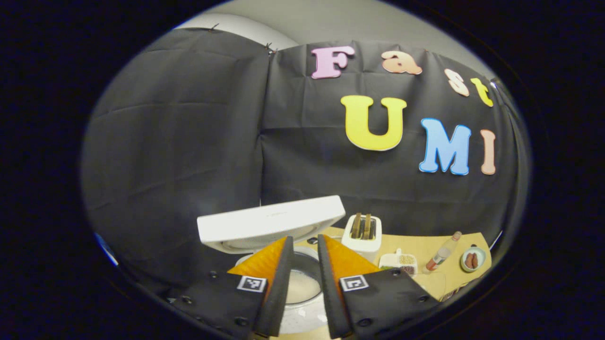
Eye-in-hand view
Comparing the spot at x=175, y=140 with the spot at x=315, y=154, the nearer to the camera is the spot at x=175, y=140.
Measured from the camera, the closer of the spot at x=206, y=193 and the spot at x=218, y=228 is the spot at x=218, y=228.
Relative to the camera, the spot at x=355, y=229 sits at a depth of 46.6 cm.
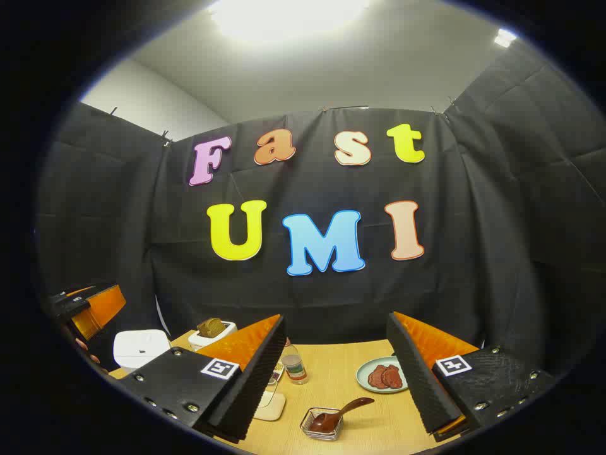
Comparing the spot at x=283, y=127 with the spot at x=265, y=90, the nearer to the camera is the spot at x=283, y=127.
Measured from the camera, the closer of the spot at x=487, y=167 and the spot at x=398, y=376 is the spot at x=398, y=376.
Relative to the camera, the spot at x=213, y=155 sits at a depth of 110.6 cm.
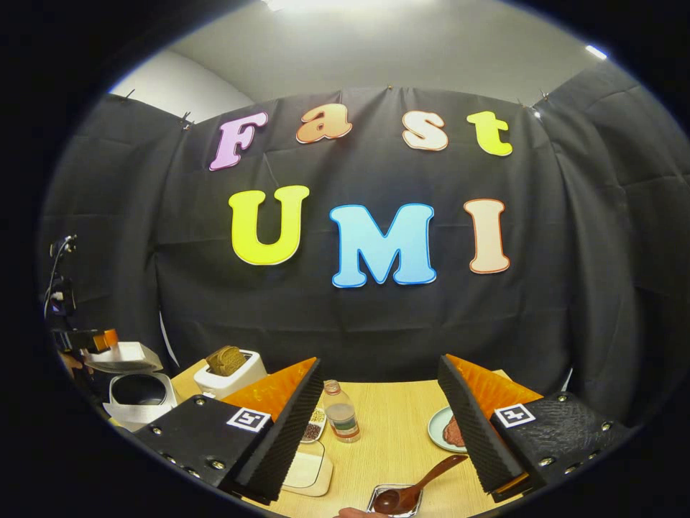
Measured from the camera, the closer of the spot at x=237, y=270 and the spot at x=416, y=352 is the spot at x=416, y=352.
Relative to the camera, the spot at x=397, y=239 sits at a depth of 73.6 cm.
